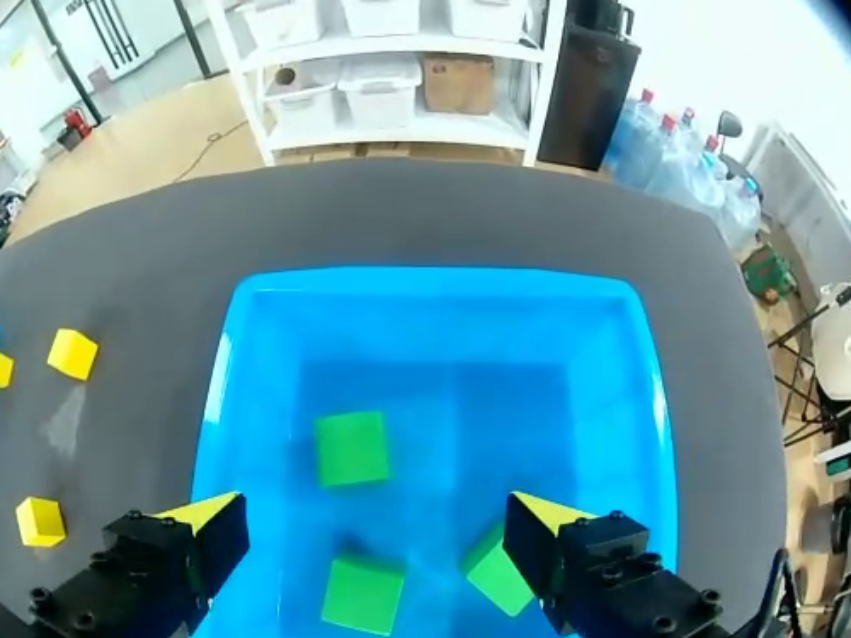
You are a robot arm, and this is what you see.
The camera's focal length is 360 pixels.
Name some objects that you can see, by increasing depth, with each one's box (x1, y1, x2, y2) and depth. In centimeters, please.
1. green cube: [461, 524, 534, 616]; 12.4 cm
2. green cube: [322, 555, 403, 636]; 12.6 cm
3. green cube: [315, 412, 390, 487]; 14.8 cm
4. plastic water bottle: [603, 88, 659, 174]; 84.4 cm
5. plastic water bottle: [613, 114, 677, 191]; 86.3 cm
6. white storage bin: [339, 54, 422, 129]; 97.2 cm
7. white storage bin: [264, 61, 337, 131]; 98.6 cm
8. cardboard box: [424, 53, 495, 116]; 101.9 cm
9. white shelf: [269, 99, 528, 150]; 112.0 cm

